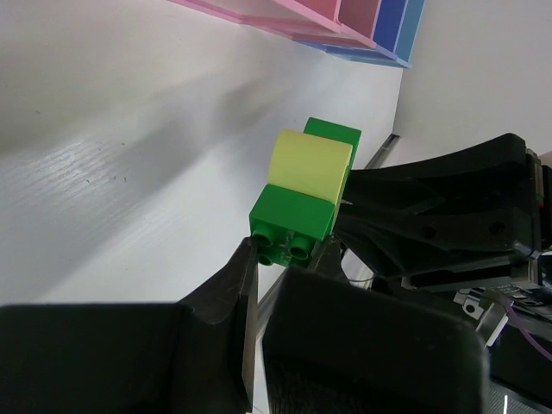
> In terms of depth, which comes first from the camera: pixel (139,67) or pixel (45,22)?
pixel (45,22)
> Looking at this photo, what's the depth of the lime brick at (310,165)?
14.2 centimetres
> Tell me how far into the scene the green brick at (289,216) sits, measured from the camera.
13.8 centimetres
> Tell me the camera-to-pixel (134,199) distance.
20.2 centimetres
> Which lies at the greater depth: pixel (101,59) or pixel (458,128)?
pixel (458,128)
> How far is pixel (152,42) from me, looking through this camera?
18.1 centimetres
